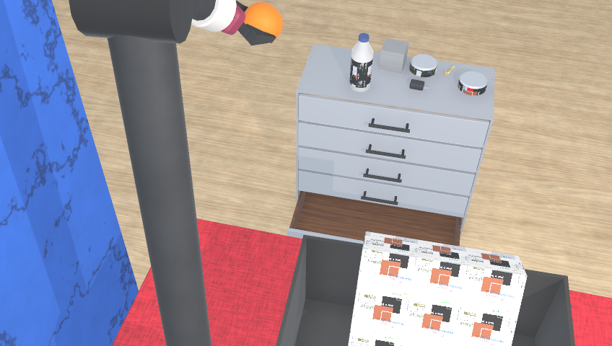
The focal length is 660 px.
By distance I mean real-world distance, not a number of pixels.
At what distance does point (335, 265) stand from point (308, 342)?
14.0cm

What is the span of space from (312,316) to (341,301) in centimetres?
5.6

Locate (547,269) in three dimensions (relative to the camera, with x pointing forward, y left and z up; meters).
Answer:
(2.210, -0.811, -0.324)

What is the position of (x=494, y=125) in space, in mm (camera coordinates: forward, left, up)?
(2723, -782, 199)

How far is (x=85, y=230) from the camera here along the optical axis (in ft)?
4.021

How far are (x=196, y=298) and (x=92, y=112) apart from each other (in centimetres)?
222.1

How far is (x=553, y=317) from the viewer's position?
3.282 feet

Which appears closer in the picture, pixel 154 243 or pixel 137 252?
pixel 154 243

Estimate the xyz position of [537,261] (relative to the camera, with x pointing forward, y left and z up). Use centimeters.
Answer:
(223.3, -78.5, -30.0)

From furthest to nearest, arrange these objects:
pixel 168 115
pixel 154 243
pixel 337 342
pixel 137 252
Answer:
pixel 137 252
pixel 337 342
pixel 154 243
pixel 168 115

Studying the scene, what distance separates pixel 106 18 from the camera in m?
0.478

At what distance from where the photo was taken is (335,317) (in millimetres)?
1115

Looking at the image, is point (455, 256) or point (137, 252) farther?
point (137, 252)

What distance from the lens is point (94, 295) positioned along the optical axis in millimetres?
1313

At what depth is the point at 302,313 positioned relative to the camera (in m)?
1.118

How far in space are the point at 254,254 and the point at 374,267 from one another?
0.388 metres

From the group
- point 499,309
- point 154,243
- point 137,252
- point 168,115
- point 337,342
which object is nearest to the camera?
point 168,115

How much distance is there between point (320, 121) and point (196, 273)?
1394 mm

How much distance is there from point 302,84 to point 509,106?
1185mm

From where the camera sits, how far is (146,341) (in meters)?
1.083

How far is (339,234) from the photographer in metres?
2.293

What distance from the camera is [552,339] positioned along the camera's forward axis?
98.7 centimetres

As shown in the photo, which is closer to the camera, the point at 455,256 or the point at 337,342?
the point at 455,256
